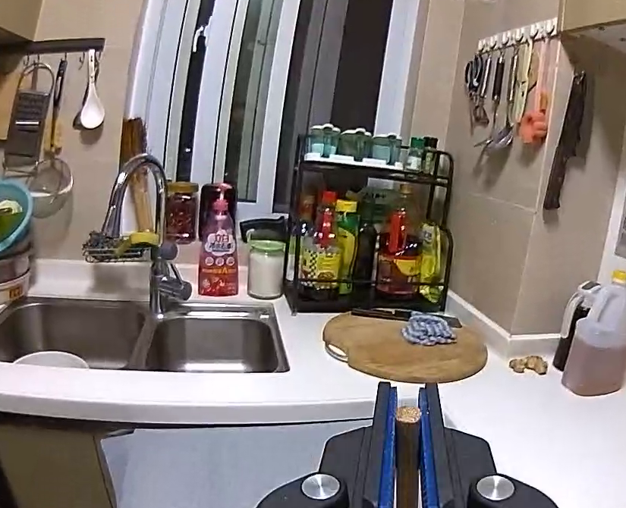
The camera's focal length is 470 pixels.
Input: As seen in the photo, which lies farther from the camera: the spot at pixel [305, 337] or the spot at pixel [343, 299]?
Output: The spot at pixel [343, 299]
Input: Depth of the spot at pixel [165, 58] from the viewer?
Output: 1195 mm
Input: Are the camera and the spot at pixel [557, 74] separated by more than 300 mm?
Output: Yes
